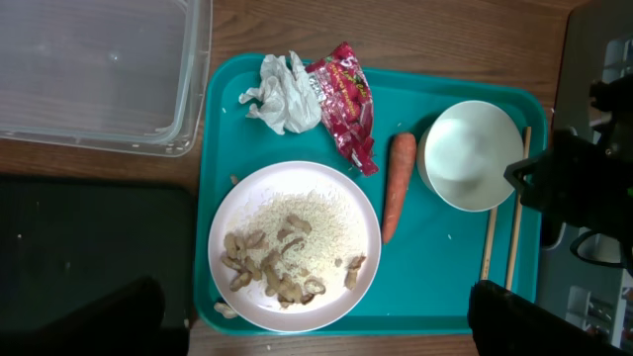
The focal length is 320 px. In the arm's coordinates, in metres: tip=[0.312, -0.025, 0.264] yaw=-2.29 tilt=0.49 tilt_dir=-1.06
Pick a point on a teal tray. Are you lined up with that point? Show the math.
Teal tray: at (429, 258)
Where the gripper would land: (275, 210)
Offset right in the image ≈ 0.189 m
Offset up in the image ≈ -0.062 m
Image right, in the arm's axes = (cos(yaw), sin(yaw)) = (cos(-2.29), sin(-2.29)) = (-0.659, -0.752)
Image up, in the arm's axes = (-sin(yaw), cos(yaw)) = (0.752, -0.659)
Move = offset right * image right + offset up * image up = 0.189 * (-0.659, -0.752) + (-0.062) * (0.752, -0.659) = (-0.171, -0.101) m
Target = tip + move = (0.312, -0.025) + (-0.171, -0.101) = (0.141, -0.126) m
Distance to move = sqrt((-0.171)^2 + (-0.101)^2) = 0.199 m
Lined up (within 0.02 m)? 0.199 >= 0.02, so no
